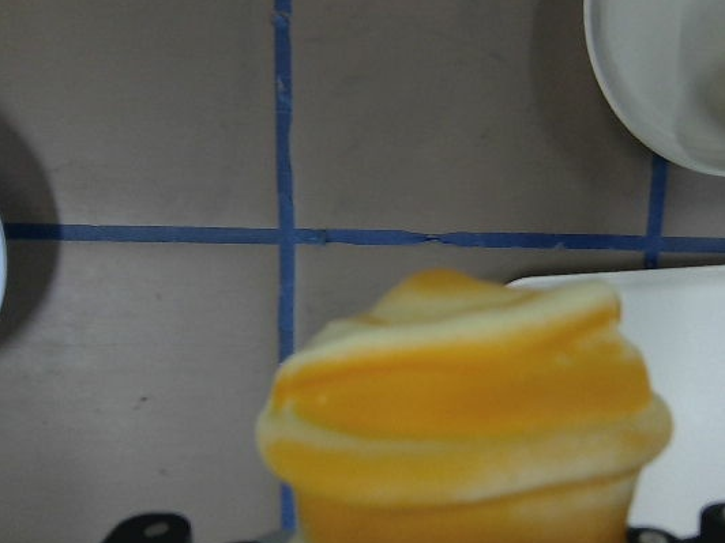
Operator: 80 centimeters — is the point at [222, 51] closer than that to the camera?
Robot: yes
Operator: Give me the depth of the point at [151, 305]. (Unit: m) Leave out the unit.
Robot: 0.408
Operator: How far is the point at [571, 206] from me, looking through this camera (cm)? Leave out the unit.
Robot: 39.5
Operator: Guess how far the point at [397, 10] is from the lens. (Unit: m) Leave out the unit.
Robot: 0.370
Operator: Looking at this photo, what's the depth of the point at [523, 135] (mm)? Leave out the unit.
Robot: 386
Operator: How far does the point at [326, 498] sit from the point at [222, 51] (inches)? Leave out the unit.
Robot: 12.3
